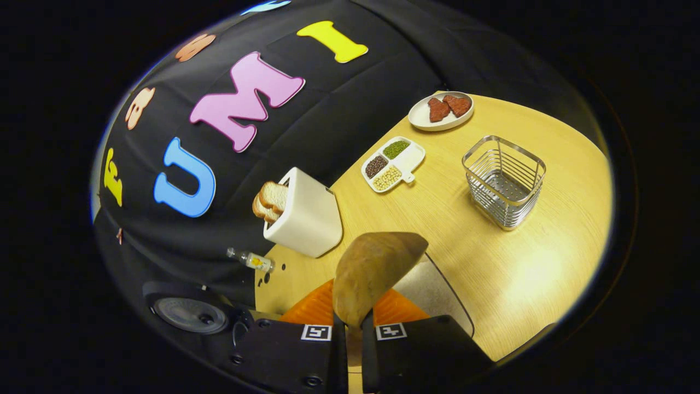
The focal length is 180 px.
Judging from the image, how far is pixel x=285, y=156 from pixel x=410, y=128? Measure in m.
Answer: approx. 0.430 metres
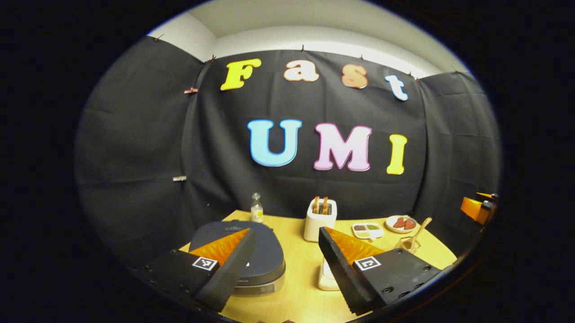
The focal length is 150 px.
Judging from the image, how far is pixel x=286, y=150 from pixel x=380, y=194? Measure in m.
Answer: approx. 0.714 metres
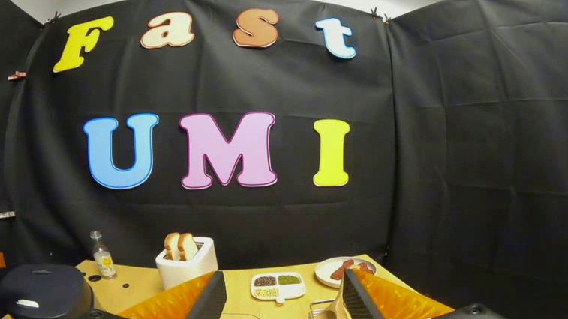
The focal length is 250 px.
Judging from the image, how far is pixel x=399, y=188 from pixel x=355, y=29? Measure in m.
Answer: approx. 0.998 metres
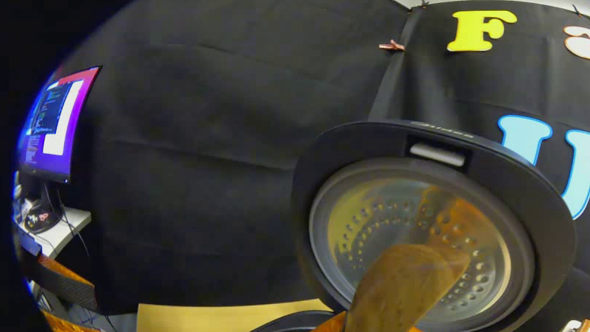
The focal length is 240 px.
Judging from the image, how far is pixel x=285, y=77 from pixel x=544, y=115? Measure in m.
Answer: approx. 0.913 metres
